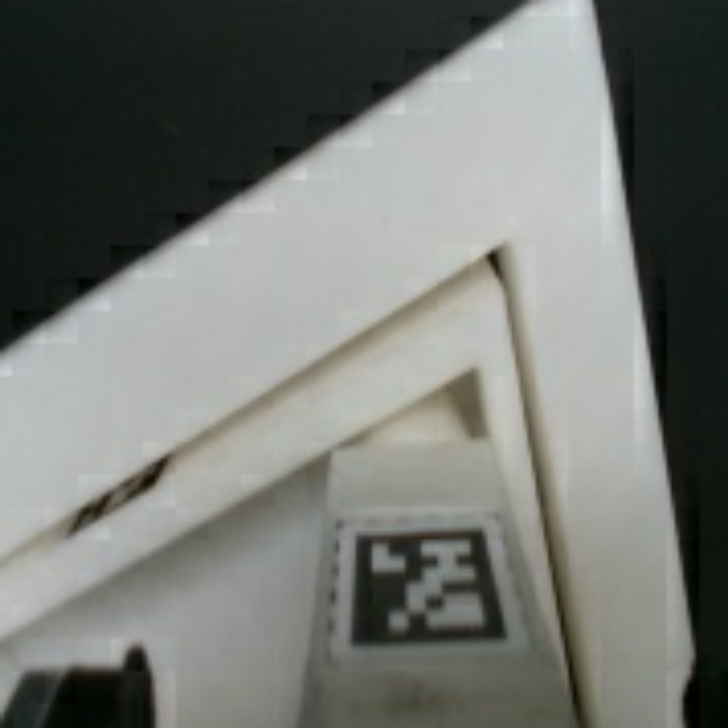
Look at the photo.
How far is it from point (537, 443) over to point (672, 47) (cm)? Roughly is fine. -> 6 centimetres
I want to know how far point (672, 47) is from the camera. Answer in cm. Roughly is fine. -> 14 centimetres
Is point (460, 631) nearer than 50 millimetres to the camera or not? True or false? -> false
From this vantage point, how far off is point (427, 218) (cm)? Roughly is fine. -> 11 centimetres
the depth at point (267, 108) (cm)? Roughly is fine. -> 14 centimetres
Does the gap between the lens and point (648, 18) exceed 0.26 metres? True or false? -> false
